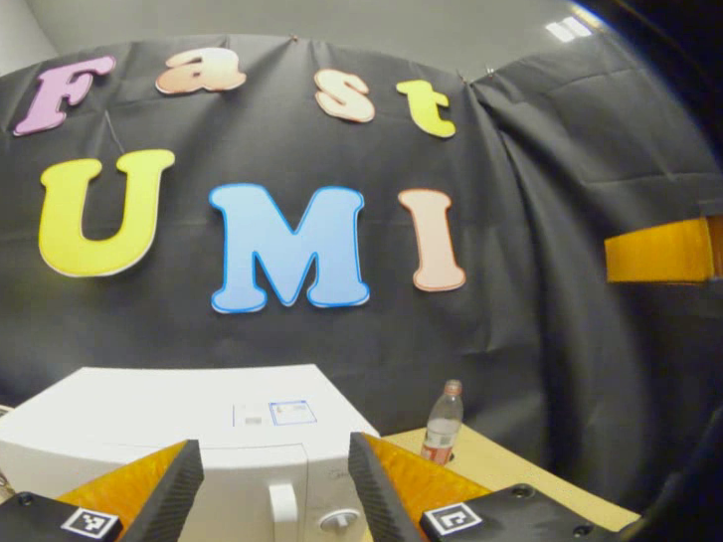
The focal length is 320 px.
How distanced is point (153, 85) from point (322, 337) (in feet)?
2.93

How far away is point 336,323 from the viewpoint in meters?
0.69

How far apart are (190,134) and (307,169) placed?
30.5cm

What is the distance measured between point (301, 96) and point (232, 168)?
1.129 ft

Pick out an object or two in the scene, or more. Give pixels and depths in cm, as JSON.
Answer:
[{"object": "white microwave", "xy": [189, 431], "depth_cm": 23.9}]

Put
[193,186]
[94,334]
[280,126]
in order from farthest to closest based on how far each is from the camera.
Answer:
[280,126]
[193,186]
[94,334]

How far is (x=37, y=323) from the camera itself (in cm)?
39.2

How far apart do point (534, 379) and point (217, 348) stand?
0.94 meters

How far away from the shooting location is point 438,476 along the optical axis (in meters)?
0.10

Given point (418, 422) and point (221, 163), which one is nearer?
point (221, 163)

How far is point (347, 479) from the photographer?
0.762 feet

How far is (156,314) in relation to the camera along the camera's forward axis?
1.746ft

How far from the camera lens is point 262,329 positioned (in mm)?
623

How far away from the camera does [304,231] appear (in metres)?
0.70

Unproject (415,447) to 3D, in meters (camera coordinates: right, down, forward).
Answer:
(0.157, 0.454, 0.639)

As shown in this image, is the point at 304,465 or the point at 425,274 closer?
the point at 304,465

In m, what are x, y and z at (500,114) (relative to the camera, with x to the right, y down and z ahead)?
(0.599, -0.685, 1.021)

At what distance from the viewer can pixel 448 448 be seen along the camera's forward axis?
0.48 metres
